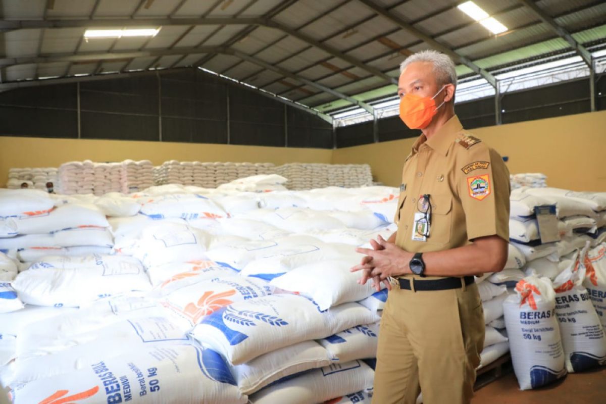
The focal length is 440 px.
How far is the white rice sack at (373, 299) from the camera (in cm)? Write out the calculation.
Edge pixels: (362, 305), (387, 290)
True span: about 12.3 cm
Span in the image = sqrt((387 - 362)^2 + (305 - 290)^2) = 29 px
Distance from the camera = focal length * true span / span in the image = 440 * 12.3 / 29 = 186.6 cm
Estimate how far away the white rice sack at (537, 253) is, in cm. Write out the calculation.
Edge pixels: (511, 243), (556, 244)
True span: about 27.9 cm
Span in the image = sqrt((556 - 511)^2 + (244 - 243)^2) = 45 px
Distance from the camera = focal length * true span / span in the image = 440 * 27.9 / 45 = 272.8 cm
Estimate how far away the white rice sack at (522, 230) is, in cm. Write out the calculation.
Edge pixels: (509, 231), (538, 231)
True span: about 17.1 cm
Span in the image = 538 - 509 = 29 px
Distance from the camera = focal length * true span / span in the image = 440 * 17.1 / 29 = 259.4 cm
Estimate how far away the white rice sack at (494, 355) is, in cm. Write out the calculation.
Edge pixels: (478, 368), (507, 341)
True span: about 21.4 cm
Span in the image = sqrt((507 - 478)^2 + (368 - 341)^2) = 40 px
Distance from the camera = focal length * true span / span in the image = 440 * 21.4 / 40 = 235.4 cm
